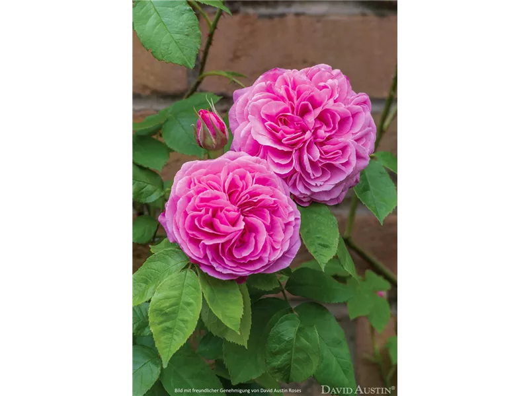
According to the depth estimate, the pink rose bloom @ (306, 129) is 0.458 m from the camera.
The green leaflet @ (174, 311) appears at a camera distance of 0.426 m.
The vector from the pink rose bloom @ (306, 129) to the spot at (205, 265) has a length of 0.108 m.
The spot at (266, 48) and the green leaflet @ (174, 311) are 0.246 m apart.
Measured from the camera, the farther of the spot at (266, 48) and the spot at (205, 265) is the spot at (266, 48).
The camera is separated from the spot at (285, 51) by 0.573 m.
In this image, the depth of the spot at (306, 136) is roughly 0.454 m.
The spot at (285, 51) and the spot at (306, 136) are 0.142 m apart.
